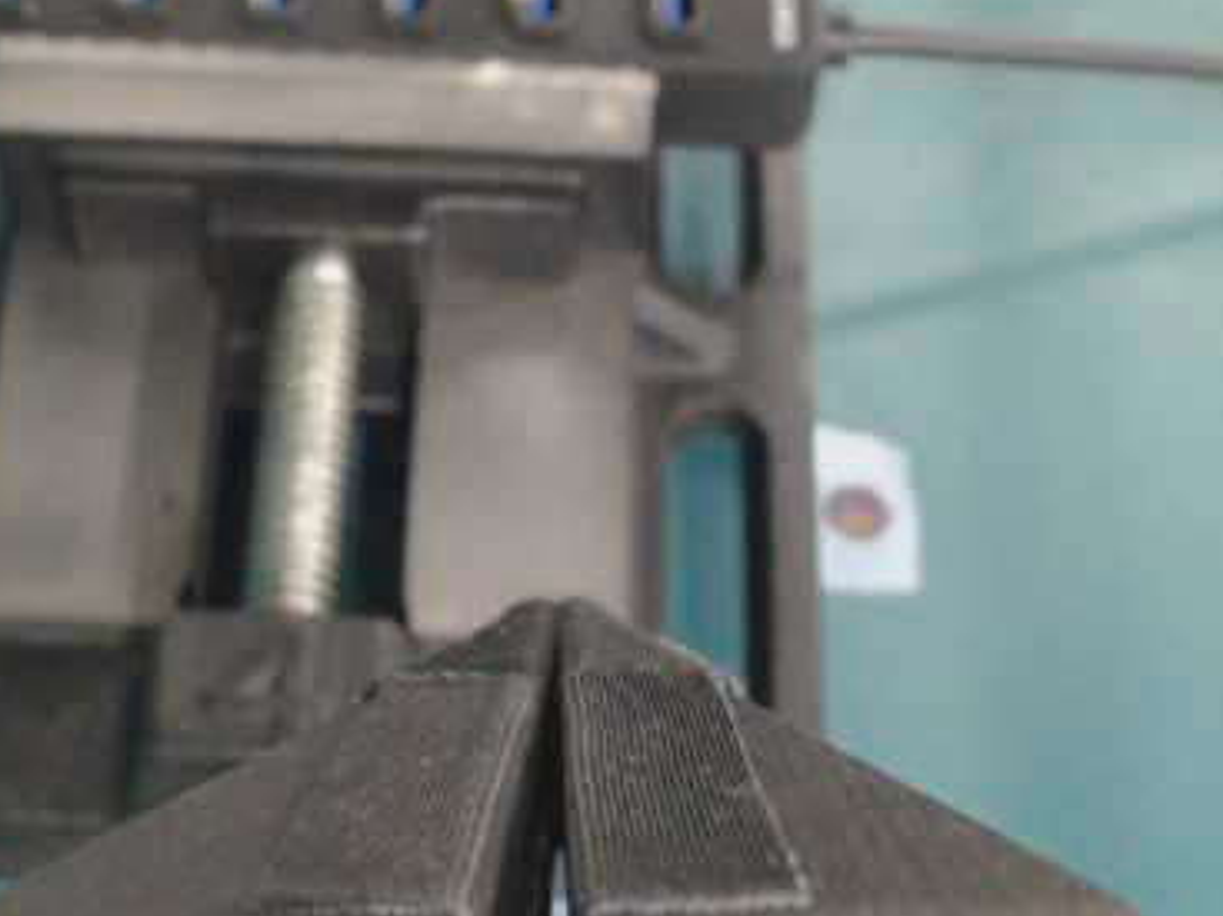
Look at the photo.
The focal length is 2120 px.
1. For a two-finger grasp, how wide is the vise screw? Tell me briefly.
roughly 1.3 centimeters
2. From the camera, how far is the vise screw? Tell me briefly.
About 29.3 centimeters.
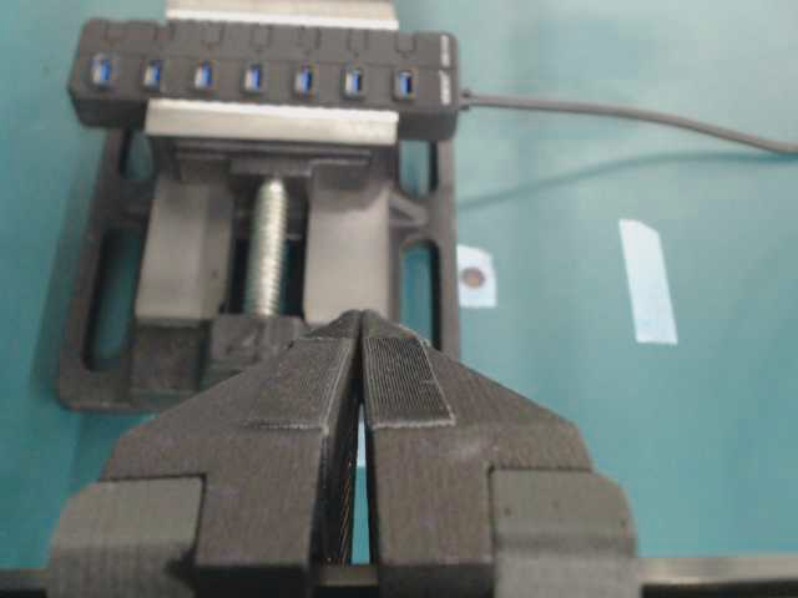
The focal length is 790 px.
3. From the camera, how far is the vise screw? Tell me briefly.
About 29.3 centimeters.
